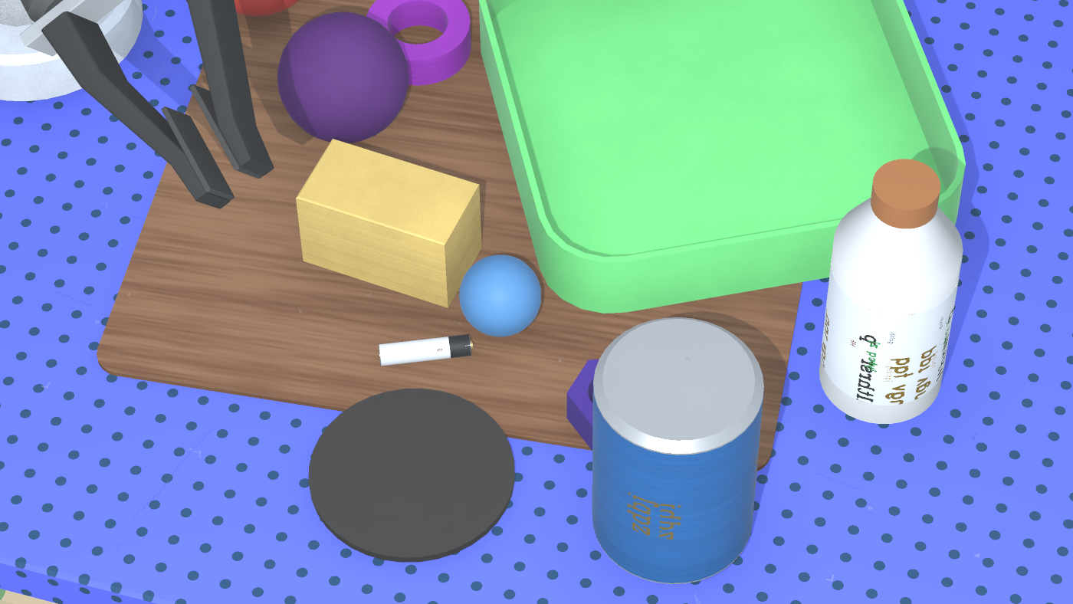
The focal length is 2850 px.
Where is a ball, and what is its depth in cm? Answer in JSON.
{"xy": [342, 77], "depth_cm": 141.5}
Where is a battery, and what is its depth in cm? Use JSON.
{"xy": [425, 349], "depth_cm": 136.9}
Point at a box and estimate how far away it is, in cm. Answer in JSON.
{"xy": [389, 222], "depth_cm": 136.7}
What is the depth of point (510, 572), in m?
1.304
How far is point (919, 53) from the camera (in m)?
1.447
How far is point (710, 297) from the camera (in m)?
1.399
